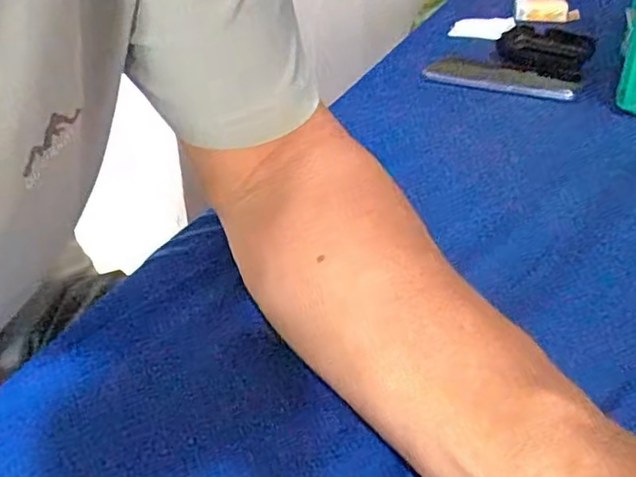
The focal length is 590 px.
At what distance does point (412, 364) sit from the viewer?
0.207 meters

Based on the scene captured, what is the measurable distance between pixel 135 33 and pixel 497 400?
20.6 centimetres

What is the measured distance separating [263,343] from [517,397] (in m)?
0.142

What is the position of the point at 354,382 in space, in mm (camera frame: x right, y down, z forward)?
(14, 56, 228)

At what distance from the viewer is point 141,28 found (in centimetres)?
25.5

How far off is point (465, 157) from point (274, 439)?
77.4 centimetres

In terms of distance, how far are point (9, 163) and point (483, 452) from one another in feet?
0.624

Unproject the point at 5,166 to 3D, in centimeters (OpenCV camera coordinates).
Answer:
(-11.3, -2.6, 21.7)

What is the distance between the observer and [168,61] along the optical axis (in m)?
0.263

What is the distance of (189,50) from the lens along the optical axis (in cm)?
25.9

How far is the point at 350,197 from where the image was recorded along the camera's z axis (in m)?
0.282

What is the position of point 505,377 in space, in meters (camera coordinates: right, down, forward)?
(0.059, 0.044, 0.185)

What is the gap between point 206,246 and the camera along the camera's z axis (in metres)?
0.336

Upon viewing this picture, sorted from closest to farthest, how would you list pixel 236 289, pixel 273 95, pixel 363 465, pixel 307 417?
pixel 363 465 < pixel 307 417 < pixel 273 95 < pixel 236 289

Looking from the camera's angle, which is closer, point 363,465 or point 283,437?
point 363,465

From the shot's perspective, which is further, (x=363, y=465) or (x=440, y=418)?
(x=363, y=465)

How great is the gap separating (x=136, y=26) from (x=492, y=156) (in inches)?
28.89

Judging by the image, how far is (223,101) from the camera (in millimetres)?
274

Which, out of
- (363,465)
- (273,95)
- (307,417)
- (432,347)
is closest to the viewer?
(432,347)

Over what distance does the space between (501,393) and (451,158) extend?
84.2cm

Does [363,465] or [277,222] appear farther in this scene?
[277,222]

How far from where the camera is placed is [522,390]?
0.585 ft

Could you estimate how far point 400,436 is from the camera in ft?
0.685
